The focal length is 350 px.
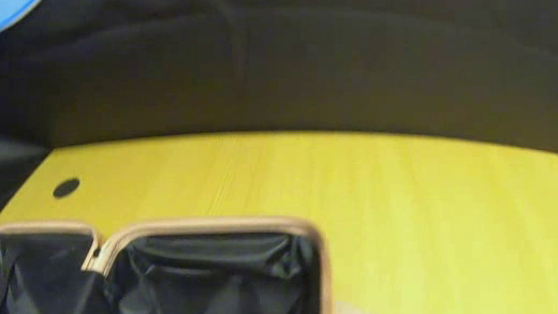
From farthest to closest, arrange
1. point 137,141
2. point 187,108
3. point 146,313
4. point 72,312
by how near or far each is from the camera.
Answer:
1. point 137,141
2. point 187,108
3. point 146,313
4. point 72,312

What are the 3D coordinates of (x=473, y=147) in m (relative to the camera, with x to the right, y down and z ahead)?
(0.334, -0.044, 0.530)

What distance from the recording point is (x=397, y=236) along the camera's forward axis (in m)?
0.38

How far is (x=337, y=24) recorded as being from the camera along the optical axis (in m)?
0.38

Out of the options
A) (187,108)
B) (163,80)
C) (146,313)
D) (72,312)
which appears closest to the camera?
(72,312)

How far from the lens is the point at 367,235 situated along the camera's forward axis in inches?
15.18

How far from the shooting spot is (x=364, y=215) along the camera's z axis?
413 mm

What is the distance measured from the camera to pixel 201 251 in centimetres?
32.6

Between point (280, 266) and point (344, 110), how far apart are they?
0.27m

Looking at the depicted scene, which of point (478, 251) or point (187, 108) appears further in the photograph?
point (187, 108)

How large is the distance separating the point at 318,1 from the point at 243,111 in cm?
21.6

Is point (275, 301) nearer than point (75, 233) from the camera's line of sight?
Yes

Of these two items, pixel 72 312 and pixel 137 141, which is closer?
pixel 72 312

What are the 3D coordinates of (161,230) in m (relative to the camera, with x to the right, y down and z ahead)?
(-0.120, 0.083, 0.330)

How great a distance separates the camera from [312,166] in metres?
0.50

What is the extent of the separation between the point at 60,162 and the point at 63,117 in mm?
174

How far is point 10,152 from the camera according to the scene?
48.6cm

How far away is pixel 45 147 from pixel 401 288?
0.61m

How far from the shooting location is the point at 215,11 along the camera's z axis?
1.190 feet

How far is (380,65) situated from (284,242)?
10.99 inches

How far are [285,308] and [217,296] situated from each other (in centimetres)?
7.3

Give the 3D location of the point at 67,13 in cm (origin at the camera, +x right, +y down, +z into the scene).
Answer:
(-23.5, -22.5, 33.4)

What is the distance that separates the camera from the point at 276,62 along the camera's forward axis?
0.42 m
